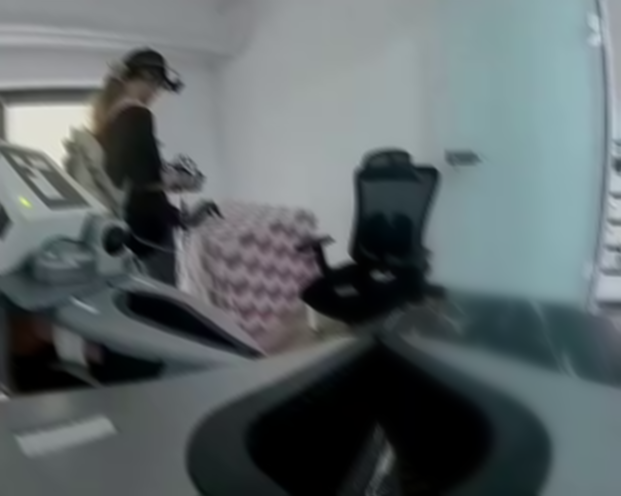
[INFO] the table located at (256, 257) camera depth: 5.0 feet
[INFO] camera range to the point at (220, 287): 4.7 feet
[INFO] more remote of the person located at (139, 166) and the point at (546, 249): The point at (546, 249)
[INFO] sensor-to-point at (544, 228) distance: 4.7 feet
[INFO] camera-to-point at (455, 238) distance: 5.9 feet
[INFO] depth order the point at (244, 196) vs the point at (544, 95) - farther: The point at (244, 196)
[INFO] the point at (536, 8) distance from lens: 3.3 feet
